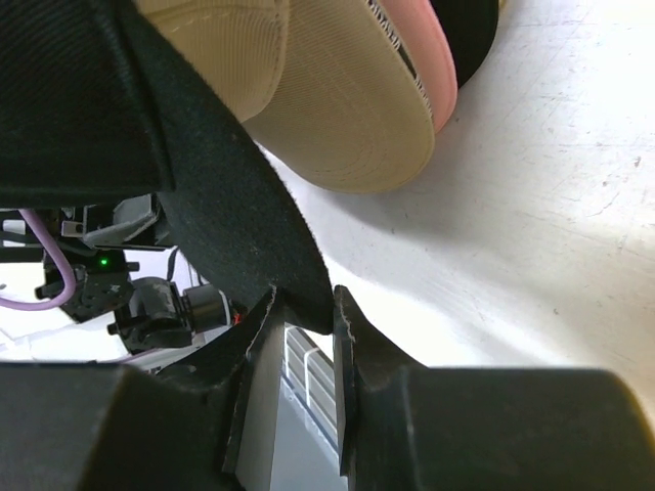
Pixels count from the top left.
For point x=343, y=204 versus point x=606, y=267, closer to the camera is point x=606, y=267.
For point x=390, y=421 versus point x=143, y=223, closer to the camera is point x=390, y=421.
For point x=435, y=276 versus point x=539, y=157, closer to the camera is point x=539, y=157.
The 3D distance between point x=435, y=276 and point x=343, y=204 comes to 0.082 metres.
